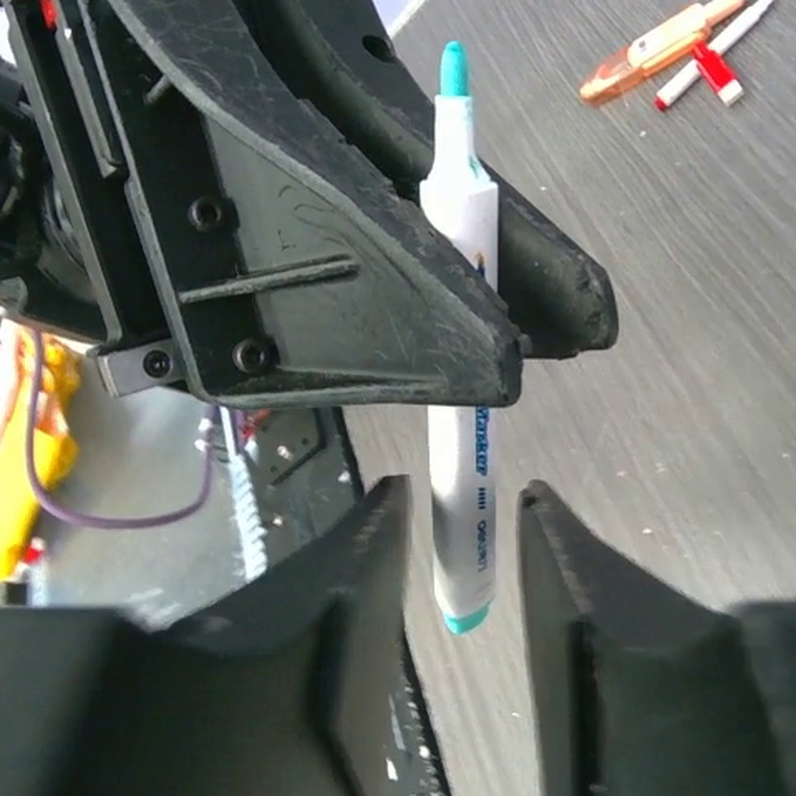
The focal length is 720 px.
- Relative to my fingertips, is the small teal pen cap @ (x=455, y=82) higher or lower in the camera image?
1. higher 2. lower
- 1.
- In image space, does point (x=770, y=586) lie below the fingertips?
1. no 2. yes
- 2.
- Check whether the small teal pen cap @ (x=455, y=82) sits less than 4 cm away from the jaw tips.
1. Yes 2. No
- 2.
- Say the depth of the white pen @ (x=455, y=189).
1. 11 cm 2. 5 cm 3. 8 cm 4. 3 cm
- 1.
